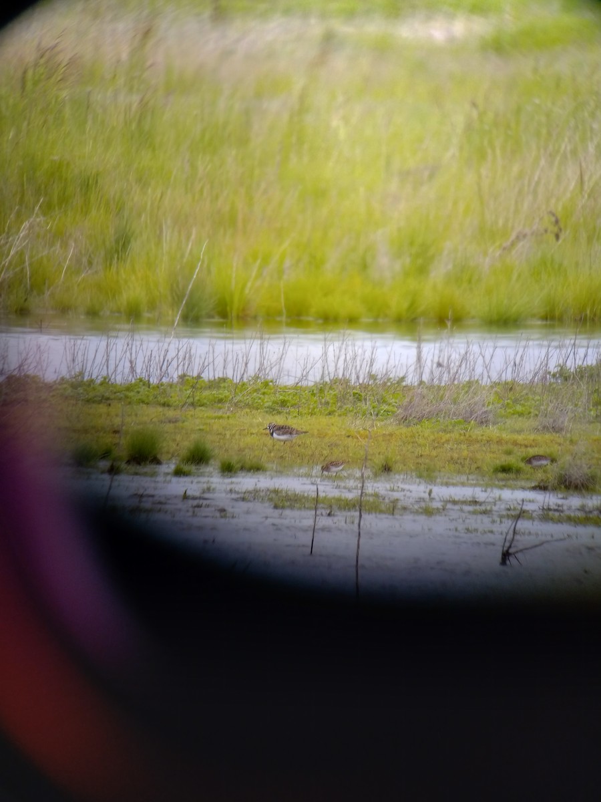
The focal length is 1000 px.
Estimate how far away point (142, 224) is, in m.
5.05
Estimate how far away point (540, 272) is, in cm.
482.8
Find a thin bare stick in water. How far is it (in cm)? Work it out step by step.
Location: (360, 517)
Opposite edges: (356, 597), (369, 429)
Apparent size = √((369 − 356)² + (597 − 429)²) = 169 px
Real size ≈ 82.0 cm
Distance from the camera = focal length × real size / apparent size = 1000 × 82.0 / 169 = 485.2 cm
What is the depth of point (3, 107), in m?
5.22
